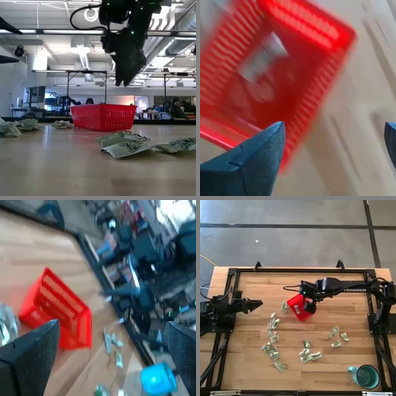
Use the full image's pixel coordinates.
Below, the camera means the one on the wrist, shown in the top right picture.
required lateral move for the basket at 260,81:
left
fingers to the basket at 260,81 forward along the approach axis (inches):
4.0
